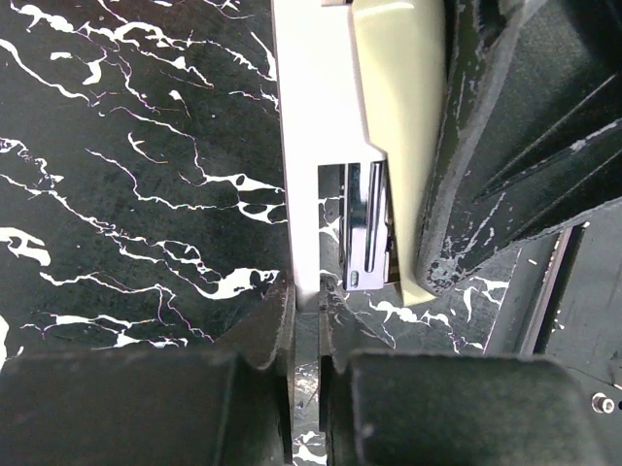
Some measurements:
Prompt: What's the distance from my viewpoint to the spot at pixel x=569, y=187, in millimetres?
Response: 99 millimetres

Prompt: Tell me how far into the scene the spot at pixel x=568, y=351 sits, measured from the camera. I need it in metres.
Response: 0.272 metres

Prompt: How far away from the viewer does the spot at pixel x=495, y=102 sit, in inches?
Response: 3.2 inches

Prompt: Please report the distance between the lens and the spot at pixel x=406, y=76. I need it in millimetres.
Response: 89 millimetres

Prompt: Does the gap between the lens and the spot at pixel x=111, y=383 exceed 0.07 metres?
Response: no

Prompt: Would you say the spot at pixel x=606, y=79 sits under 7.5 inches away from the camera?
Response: yes

